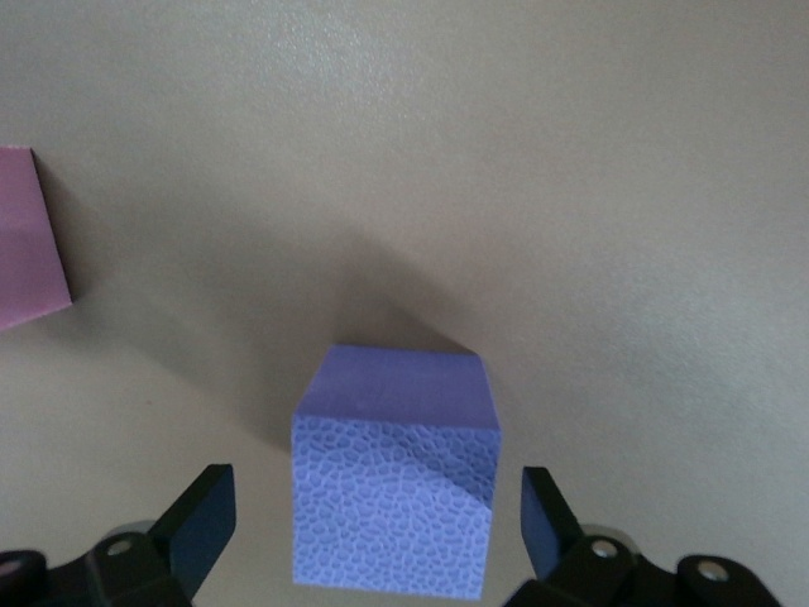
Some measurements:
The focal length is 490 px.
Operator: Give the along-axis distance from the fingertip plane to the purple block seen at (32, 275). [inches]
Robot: 1
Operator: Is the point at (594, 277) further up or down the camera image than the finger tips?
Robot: up
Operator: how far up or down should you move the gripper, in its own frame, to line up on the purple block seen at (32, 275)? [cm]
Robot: 7 up
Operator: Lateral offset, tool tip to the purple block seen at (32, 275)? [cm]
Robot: 13 to the left
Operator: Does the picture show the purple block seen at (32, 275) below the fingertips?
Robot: no
